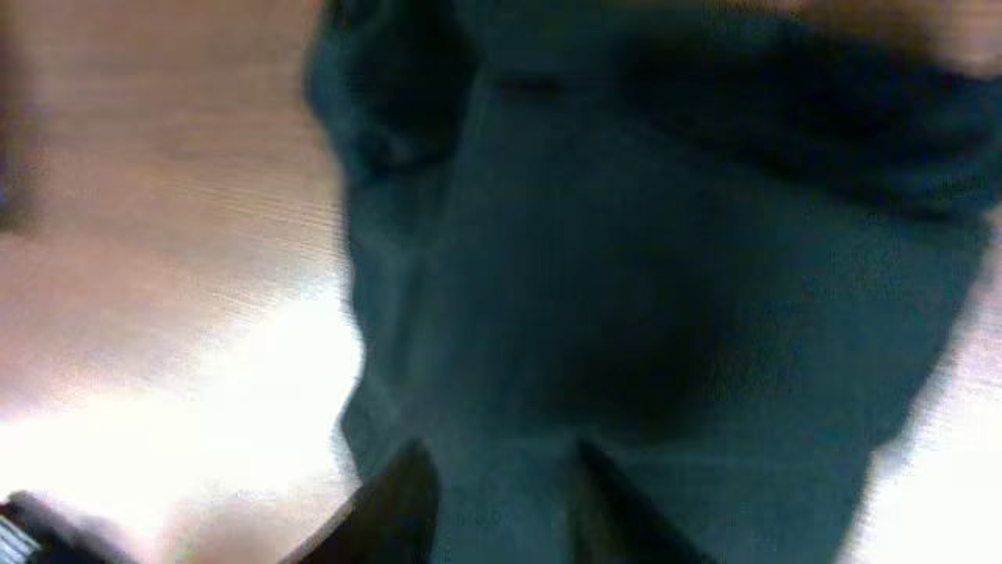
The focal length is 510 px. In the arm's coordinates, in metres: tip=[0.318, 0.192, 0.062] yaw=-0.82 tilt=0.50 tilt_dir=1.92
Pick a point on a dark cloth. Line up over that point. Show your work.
Dark cloth: at (669, 195)
Spot straight below the gripper: (596, 350)
Offset right in the picture: about 0.017 m
Offset up in the picture: about 0.047 m
Picture right, in the arm's axes = (cos(yaw), sin(yaw)) = (cos(-0.82), sin(-0.82)) = (0.682, -0.731)
Picture up, in the arm's axes = (-sin(yaw), cos(yaw)) = (0.731, 0.682)
Move = offset right * picture right + offset up * picture up = 0.017 * (0.682, -0.731) + 0.047 * (0.731, 0.682) = (0.046, 0.020) m
Goal = tip + move = (0.318, 0.192) + (0.046, 0.020) = (0.364, 0.212) m
Length of the move = sqrt(0.046^2 + 0.020^2) = 0.050 m
Lined up to begin with (within 0.02 m)? 0.050 >= 0.02, so no
